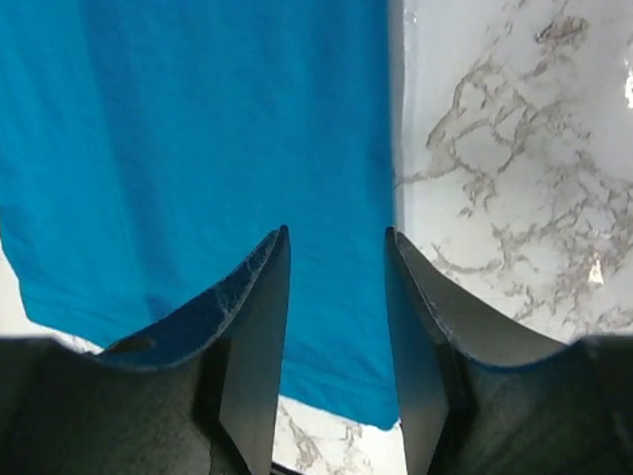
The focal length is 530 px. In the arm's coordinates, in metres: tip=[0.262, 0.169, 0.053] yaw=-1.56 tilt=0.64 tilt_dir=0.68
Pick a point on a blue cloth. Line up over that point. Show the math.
Blue cloth: pixel (161, 15)
Going straight down, the gripper lands at: (385, 190)
Gap right in the image ≈ -0.086 m
Gap up in the image ≈ 0.057 m
Image right, in the arm's axes = (cos(yaw), sin(yaw)) = (cos(-1.56), sin(-1.56)) = (0.011, -1.000)
Image up, in the arm's axes = (-sin(yaw), cos(yaw)) = (1.000, 0.011)
Move = gap right * image right + gap up * image up = -0.086 * (0.011, -1.000) + 0.057 * (1.000, 0.011) = (0.056, 0.087) m
Goal = tip + move = (0.262, 0.169) + (0.056, 0.087) = (0.318, 0.256) m
Length of the move = sqrt(0.056^2 + 0.087^2) = 0.103 m
Lined up before moving (within 0.02 m)? 0.103 >= 0.02, so no
